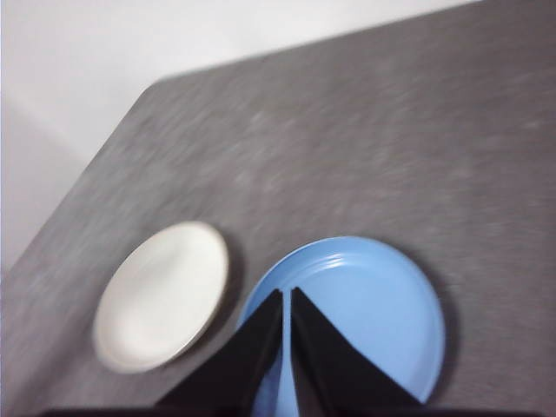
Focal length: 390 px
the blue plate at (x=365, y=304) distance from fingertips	27.8 centimetres.
